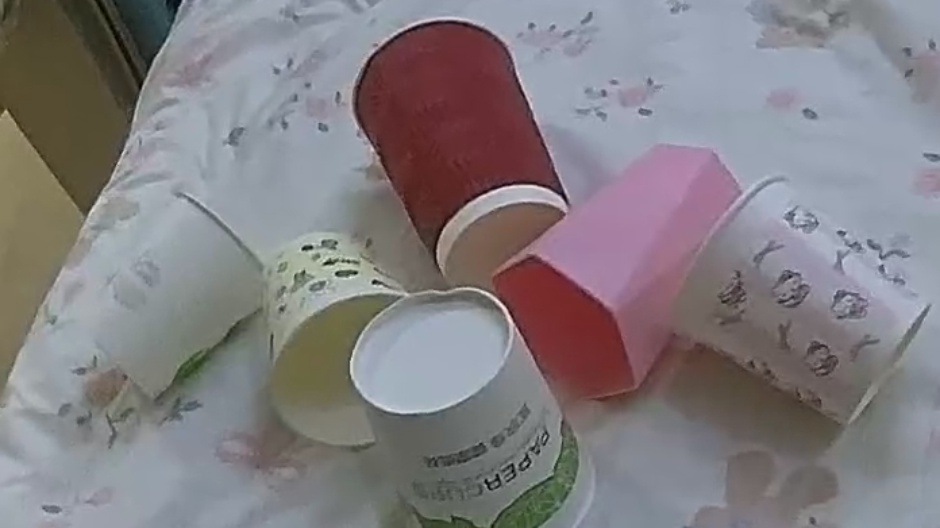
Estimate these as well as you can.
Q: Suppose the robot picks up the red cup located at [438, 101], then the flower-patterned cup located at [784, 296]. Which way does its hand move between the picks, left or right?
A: Right.
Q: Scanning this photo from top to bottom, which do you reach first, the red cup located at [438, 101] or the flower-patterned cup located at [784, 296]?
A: The red cup.
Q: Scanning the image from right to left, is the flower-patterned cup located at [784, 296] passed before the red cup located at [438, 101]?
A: Yes.
